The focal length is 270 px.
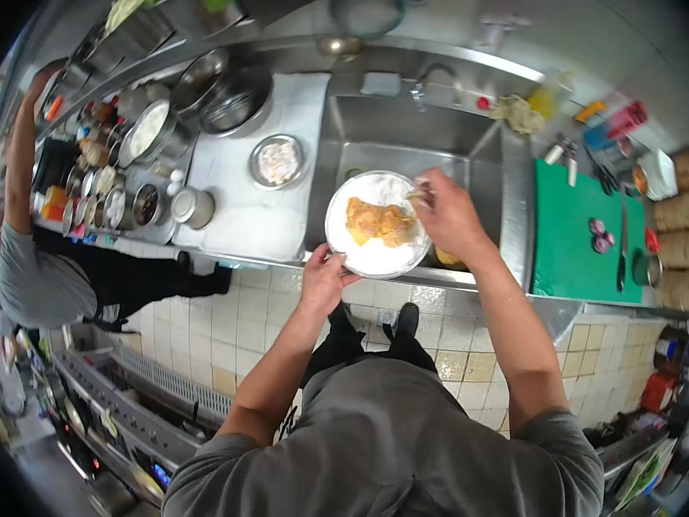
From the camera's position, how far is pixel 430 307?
1.518 m

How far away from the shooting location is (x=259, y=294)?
1.678 m

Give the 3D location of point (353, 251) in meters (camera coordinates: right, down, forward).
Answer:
(0.017, -0.014, 0.511)

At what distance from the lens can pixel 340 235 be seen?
19.88 inches

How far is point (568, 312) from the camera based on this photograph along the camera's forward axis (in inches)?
34.75

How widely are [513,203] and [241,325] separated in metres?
1.711

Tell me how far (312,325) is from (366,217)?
0.215 metres

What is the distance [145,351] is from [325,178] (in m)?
2.520

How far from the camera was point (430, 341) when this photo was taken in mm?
1493

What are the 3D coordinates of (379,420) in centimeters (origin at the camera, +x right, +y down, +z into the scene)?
(3.9, 19.2, 27.0)

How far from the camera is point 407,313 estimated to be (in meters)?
1.482

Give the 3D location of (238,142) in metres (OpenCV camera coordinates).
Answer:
(-0.325, -0.345, 0.699)

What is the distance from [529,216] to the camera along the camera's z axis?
1.962 ft

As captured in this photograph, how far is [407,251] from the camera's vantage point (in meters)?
0.508

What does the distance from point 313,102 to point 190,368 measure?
2221 mm

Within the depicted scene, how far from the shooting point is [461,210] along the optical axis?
13.30 inches

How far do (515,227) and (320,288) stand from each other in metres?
0.537
